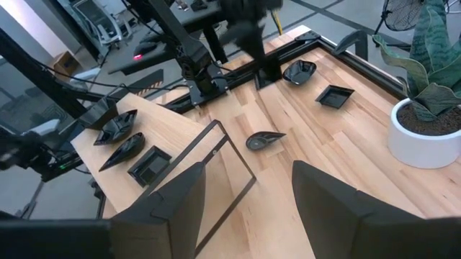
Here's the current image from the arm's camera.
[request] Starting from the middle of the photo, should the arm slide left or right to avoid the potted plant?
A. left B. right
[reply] A
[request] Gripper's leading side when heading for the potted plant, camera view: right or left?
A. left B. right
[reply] B
